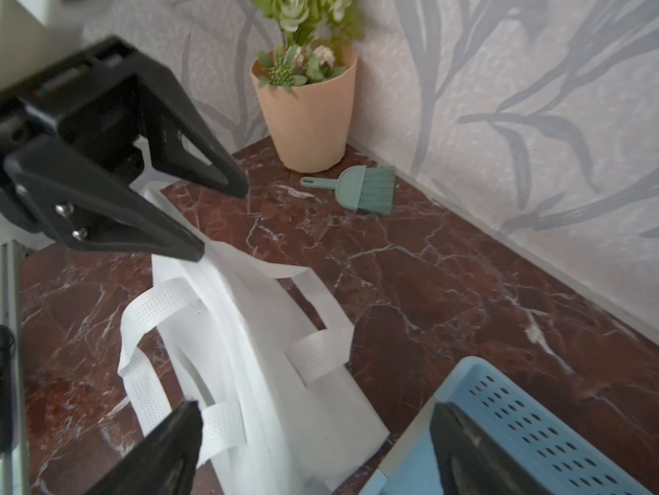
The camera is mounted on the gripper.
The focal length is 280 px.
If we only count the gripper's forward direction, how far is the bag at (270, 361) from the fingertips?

5.6 cm.

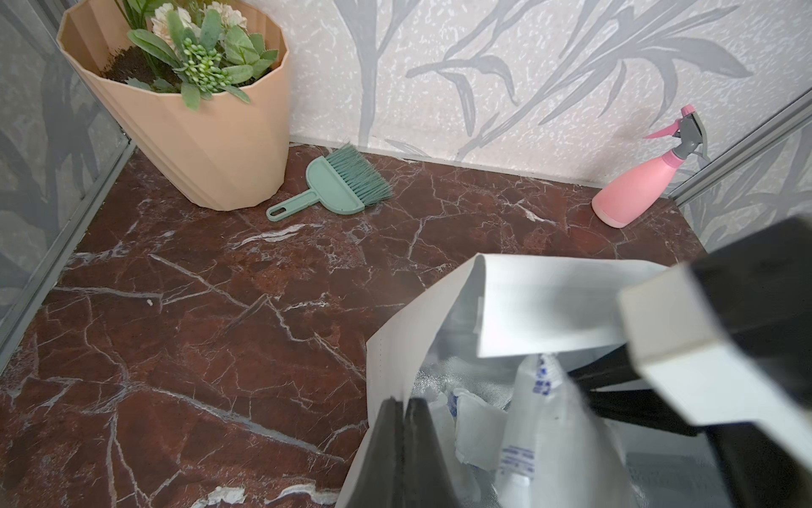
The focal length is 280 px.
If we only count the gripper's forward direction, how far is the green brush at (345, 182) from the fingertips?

41.0 cm.

